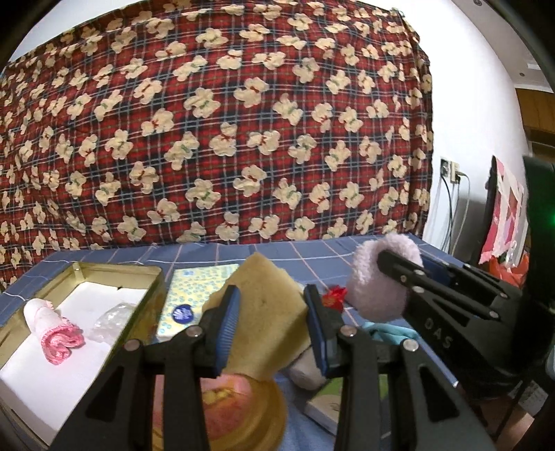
What is the distance between the camera and the tissue pack near (194,291)?
=> 21.7 cm.
How far does the round amber lid near (243,413) lie from the point of view of this shot?
=> 9.4 cm.
How far does the spot at pixel (394,151) lie from the point of view of this shot?
=> 53.6 cm.
Given the spot at pixel (356,160) and the spot at pixel (108,345), return the one farther from the camera.
=> The spot at pixel (356,160).
How far back from the lens is the spot at pixel (312,164)?
=> 50.1 cm.
